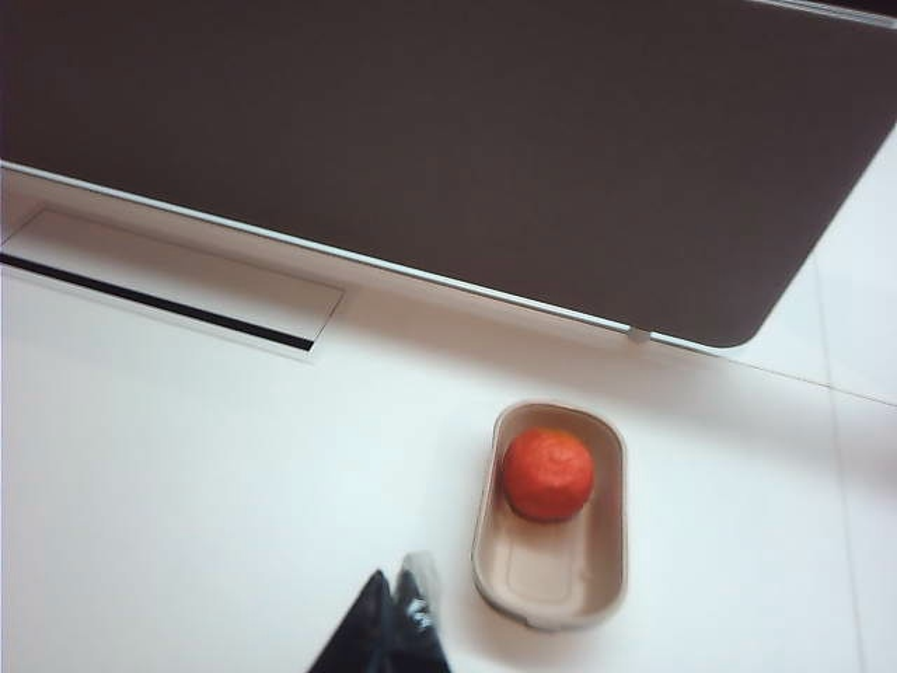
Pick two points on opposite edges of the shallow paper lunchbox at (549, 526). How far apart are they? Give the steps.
True span ~ 17.3 cm
Endpoints: (549, 403), (549, 630)
Span in pixels = 630 - 403 = 227 px
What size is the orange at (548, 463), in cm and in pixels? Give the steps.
True span ~ 6.9 cm
Endpoints: (548, 428), (548, 520)
Span in pixels = 520 - 428 = 92 px
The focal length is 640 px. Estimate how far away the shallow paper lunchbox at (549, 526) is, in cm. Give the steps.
Depth = focal length * true span / span in pixels = 640 * 17.3 / 227 = 48.8 cm
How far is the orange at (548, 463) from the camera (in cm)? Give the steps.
Depth = focal length * true span / span in pixels = 640 * 6.9 / 92 = 48.0 cm
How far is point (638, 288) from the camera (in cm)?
58.1
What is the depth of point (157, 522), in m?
0.49
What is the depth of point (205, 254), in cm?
67.6
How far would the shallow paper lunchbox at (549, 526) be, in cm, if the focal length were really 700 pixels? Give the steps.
Depth = focal length * true span / span in pixels = 700 * 17.3 / 227 = 53.3 cm
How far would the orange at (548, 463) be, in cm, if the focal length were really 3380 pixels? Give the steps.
Depth = focal length * true span / span in pixels = 3380 * 6.9 / 92 = 253.5 cm
